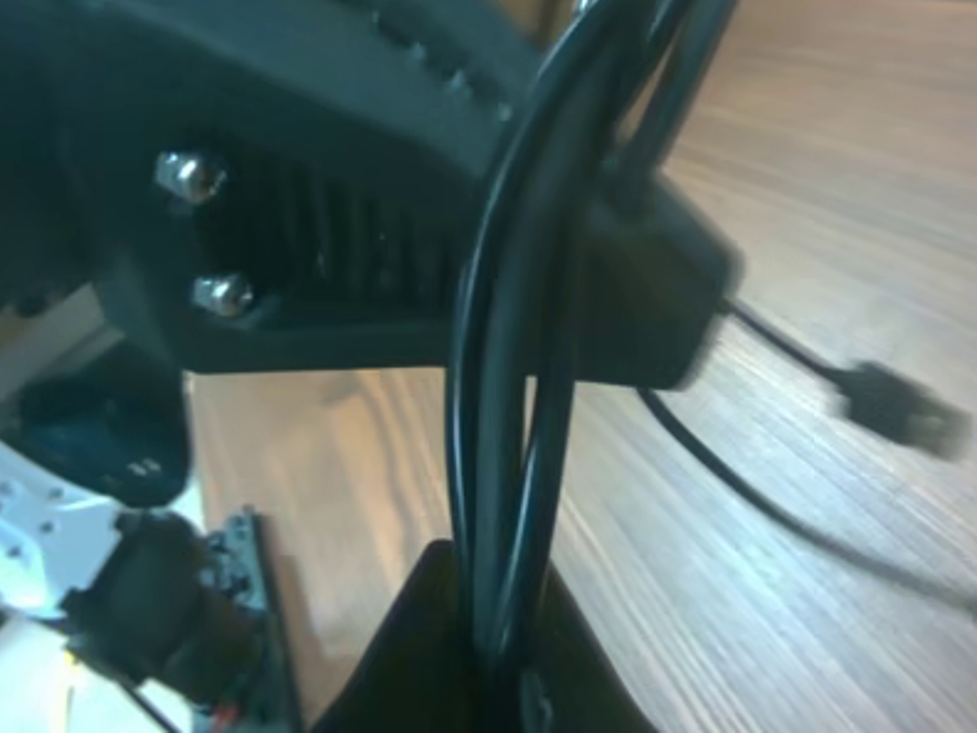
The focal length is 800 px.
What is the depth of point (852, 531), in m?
0.409
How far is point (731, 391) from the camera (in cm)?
51.1
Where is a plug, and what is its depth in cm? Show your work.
Pixel: (889, 403)
Edge pixels: (835, 377), (968, 444)
Apparent size = sqrt((968 - 835)^2 + (444 - 377)^2) = 149 px
True size ≈ 7.9 cm
Depth = focal length * true size / apparent size = 800 * 7.9 / 149 = 42.4 cm
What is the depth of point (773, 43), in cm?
78.2
